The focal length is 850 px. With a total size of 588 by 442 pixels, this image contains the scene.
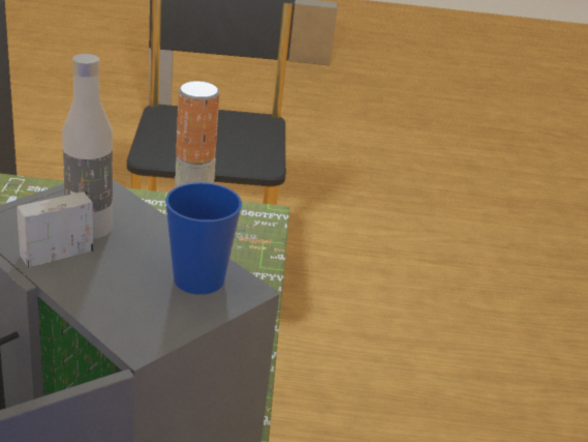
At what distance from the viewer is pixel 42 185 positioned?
68.48 inches

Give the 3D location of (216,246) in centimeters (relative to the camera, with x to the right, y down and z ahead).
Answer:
(-8.8, 2.9, 96.0)

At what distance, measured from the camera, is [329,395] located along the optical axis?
2.280 m

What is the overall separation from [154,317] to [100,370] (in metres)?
0.329

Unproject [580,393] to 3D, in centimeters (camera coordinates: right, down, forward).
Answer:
(79.2, 47.8, 240.3)

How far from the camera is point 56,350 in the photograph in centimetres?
111.9

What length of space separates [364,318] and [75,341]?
1.523 meters

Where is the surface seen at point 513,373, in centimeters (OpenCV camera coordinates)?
(61.9, 43.0, 244.5)

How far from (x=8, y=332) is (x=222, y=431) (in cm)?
29.3

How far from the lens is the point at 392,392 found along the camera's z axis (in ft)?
7.608

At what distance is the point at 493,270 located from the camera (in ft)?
9.457

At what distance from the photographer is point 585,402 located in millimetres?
2376

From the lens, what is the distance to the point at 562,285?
285.4 centimetres

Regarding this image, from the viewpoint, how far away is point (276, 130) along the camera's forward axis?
100.82 inches

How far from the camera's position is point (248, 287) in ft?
3.358
